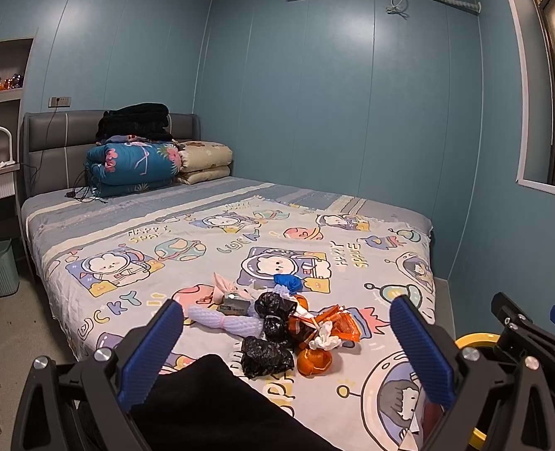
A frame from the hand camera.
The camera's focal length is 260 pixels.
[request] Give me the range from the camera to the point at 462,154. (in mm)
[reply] about 1399 mm
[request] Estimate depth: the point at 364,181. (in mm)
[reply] about 1829 mm
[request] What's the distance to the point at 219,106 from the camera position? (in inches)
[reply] about 92.3 in
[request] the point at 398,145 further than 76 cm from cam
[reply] yes
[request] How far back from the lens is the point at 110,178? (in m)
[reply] about 1.301 m
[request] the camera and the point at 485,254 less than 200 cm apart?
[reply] yes
